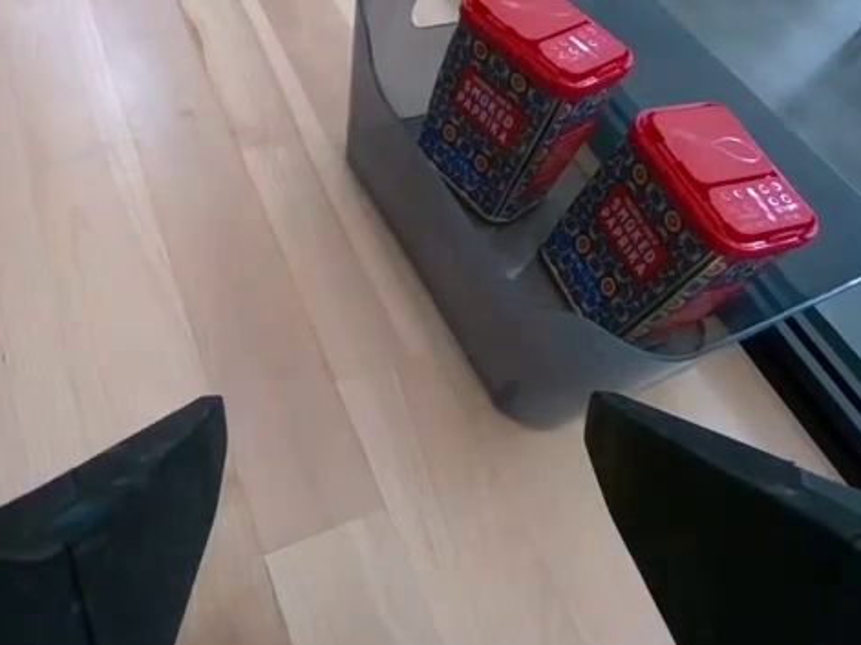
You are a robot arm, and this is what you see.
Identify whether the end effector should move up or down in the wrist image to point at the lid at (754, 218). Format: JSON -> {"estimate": "up"}
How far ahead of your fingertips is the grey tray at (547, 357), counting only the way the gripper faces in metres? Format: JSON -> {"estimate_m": 0.087}
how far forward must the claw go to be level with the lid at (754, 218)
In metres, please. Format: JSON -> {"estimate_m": 0.104}
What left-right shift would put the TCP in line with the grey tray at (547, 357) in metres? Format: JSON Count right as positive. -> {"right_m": 0.057}
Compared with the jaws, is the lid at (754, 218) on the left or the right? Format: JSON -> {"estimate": "right"}
